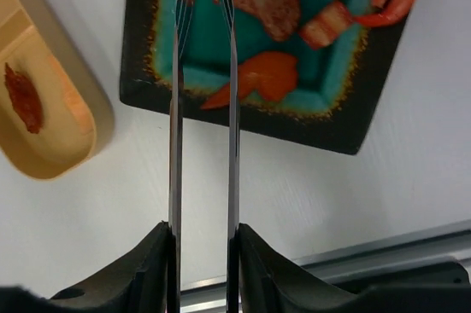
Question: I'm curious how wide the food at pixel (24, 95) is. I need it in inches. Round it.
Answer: Around 1 inch

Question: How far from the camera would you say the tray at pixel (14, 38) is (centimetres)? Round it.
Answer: Around 30 centimetres

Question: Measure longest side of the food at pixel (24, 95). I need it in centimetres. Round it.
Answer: Around 6 centimetres

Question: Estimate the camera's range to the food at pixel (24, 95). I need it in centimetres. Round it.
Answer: Around 31 centimetres

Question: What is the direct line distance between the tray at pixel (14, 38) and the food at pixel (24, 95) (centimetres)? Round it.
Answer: Around 5 centimetres

